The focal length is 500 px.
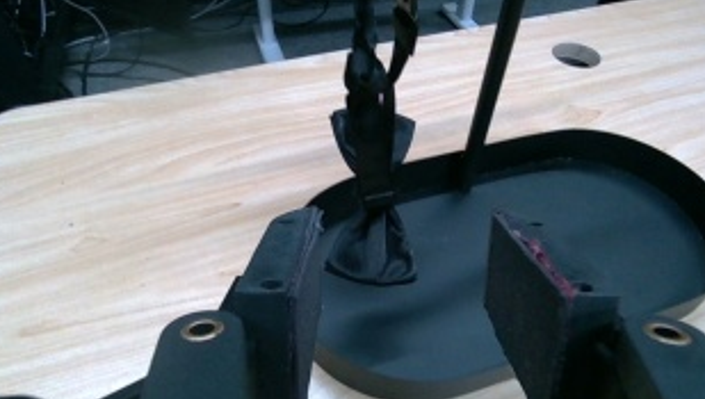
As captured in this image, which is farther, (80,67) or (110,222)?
(80,67)

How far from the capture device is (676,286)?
1.025ft

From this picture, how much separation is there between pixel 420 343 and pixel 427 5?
6.286 ft

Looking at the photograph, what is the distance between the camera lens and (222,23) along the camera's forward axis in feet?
5.954

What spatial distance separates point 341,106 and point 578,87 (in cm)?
22.8

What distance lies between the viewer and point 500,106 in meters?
0.449

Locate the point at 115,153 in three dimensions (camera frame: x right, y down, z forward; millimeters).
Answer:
(-186, -36, 393)

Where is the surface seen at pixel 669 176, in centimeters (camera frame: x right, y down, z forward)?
(23.3, -1.7, 36.0)

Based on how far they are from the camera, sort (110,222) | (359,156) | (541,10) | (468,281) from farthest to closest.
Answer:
(541,10)
(110,222)
(468,281)
(359,156)

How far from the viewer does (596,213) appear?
13.95 inches

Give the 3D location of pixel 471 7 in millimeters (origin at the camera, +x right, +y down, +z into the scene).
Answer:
(434, -698, 1831)

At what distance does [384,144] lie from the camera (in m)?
0.226

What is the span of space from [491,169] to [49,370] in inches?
12.49

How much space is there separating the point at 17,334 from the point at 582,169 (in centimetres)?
40.1

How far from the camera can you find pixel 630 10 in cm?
58.8

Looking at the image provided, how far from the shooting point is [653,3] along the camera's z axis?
605 millimetres

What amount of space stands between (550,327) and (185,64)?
5.601ft

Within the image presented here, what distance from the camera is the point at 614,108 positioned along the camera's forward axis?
0.450 m

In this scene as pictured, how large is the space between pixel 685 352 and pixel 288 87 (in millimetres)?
430

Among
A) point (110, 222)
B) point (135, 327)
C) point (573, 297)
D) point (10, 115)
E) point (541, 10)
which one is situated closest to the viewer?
point (573, 297)

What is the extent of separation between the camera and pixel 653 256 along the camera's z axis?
328mm

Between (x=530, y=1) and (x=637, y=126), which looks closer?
(x=637, y=126)

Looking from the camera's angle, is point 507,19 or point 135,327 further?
point 135,327
